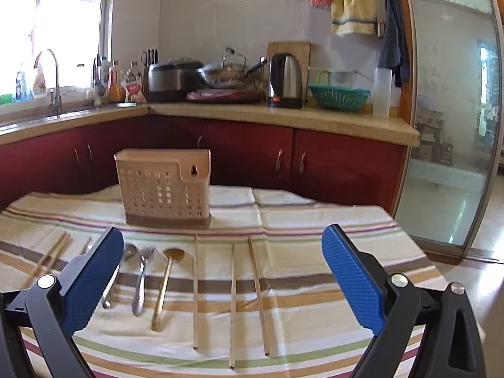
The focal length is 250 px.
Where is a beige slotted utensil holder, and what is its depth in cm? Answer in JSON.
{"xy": [164, 187], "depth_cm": 45.9}
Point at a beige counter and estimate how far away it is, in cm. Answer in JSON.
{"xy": [268, 113], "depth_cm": 81.9}
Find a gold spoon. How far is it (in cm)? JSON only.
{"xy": [166, 283], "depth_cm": 33.5}
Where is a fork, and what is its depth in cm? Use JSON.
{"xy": [143, 277], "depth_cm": 33.9}
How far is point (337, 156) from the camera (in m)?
0.726
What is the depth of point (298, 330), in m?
0.245
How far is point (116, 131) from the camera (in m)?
1.026
